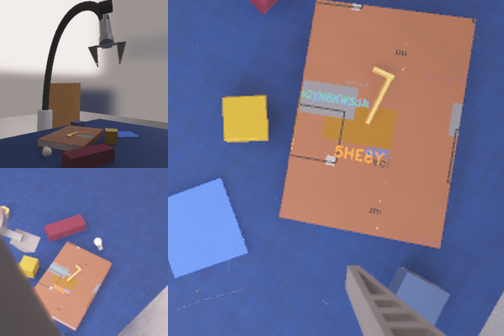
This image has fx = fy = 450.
Q1. Tell me how far into the scene the hex key at column 381, row 92 sits, measured from the camera. Roughly is fine. Reply in plain English.
A1. Relative to the camera, the hex key at column 381, row 92 sits at a depth of 38 cm.

Q2. What depth would a depth sensor at the camera report for the tile at column 198, row 228? Roughly is fine. Reply in plain English.
A2. The estimated depth of the tile at column 198, row 228 from the camera is 38 cm.

Q3. Estimate the true distance between the tile at column 198, row 228 and the book at column 402, row 135. Roughly is fine. Reply in plain English.
A3. The book at column 402, row 135 lies at a distance from the tile at column 198, row 228 of about 19 cm.

